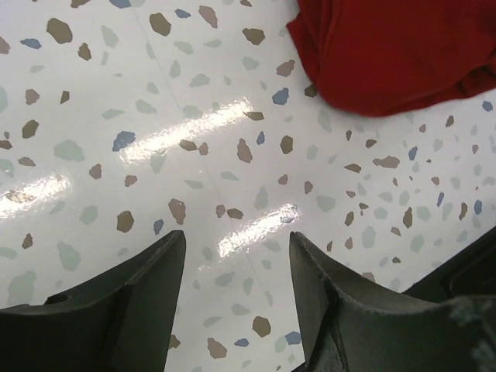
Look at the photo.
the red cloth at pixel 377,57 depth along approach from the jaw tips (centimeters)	14.0
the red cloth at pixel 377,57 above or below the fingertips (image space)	above
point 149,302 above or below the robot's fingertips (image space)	below
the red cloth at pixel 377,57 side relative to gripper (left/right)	right
